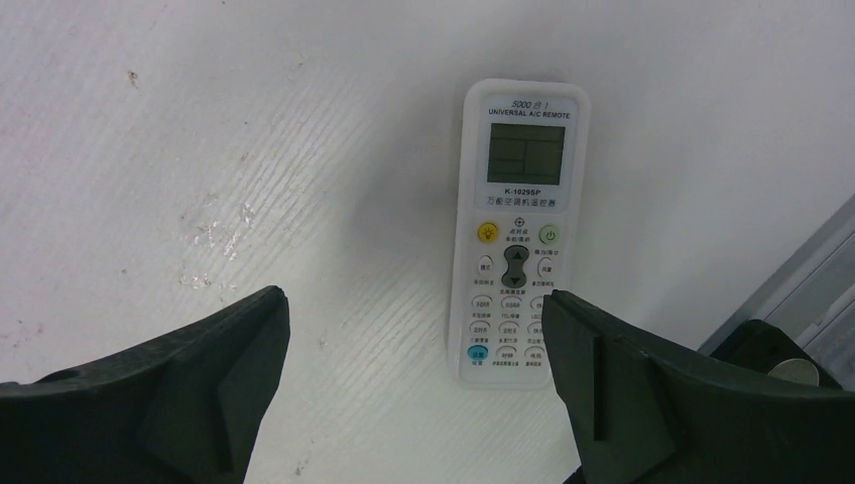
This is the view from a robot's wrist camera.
- Is the white remote control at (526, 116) at a distance of less than 5 inches from the tips of the gripper fingers? Reply YES or NO.
- YES
